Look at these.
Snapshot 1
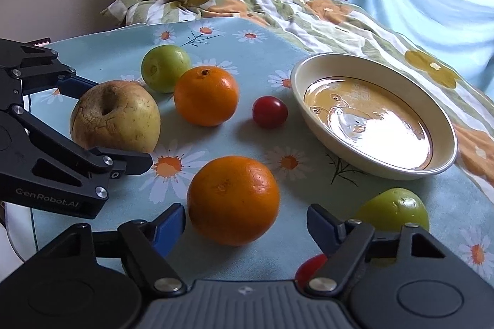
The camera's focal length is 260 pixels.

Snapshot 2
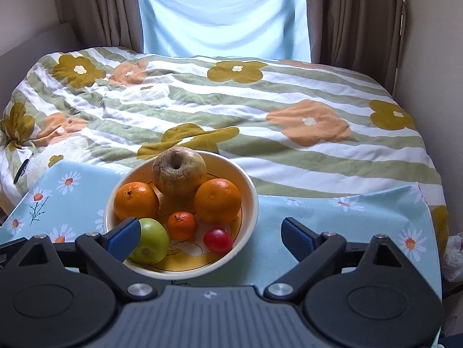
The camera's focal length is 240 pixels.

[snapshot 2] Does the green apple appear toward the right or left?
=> Left
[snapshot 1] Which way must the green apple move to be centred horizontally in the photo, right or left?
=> Right
